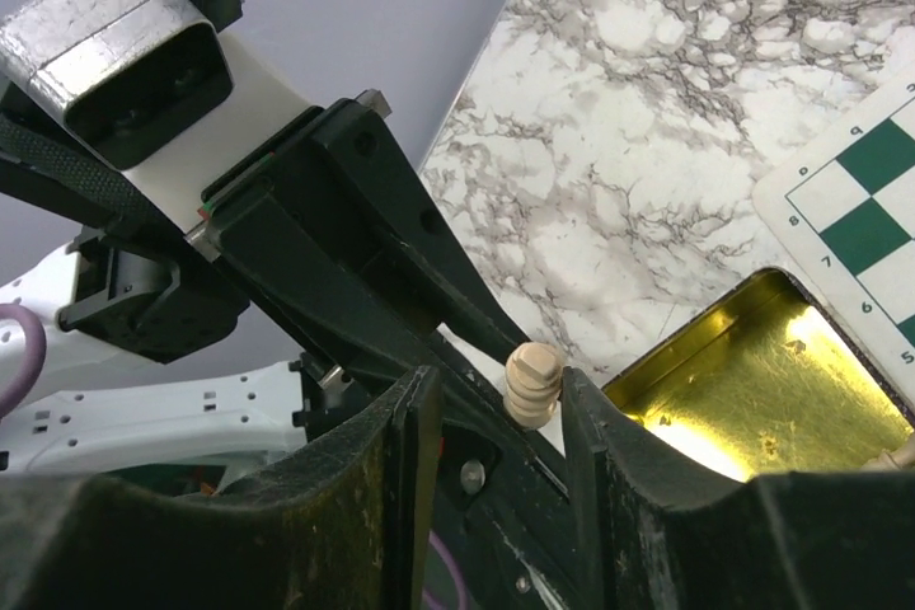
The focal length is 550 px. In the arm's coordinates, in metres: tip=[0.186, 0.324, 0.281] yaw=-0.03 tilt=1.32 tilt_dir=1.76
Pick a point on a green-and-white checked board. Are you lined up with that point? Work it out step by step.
Green-and-white checked board: at (906, 209)
Where the gripper would land if it went straight down: (790, 453)
Gap right in the image ≈ 0.091 m
Gap up in the image ≈ 0.134 m
Image right, in the arm's axes = (cos(yaw), sin(yaw)) = (cos(-0.03), sin(-0.03)) = (1.000, -0.030)
Image up, in the arm's axes = (-sin(yaw), cos(yaw)) = (0.030, 1.000)
Move = gap right · image right + gap up · image up = 0.091 · (1.000, -0.030) + 0.134 · (0.030, 1.000) = (0.095, 0.131) m
Target = tip + move = (0.186, 0.324) + (0.095, 0.131) = (0.281, 0.455) m
Length of the move = √(0.095² + 0.131²) = 0.162 m
Lined up (within 0.02 m)? 0.162 ≥ 0.02, so no
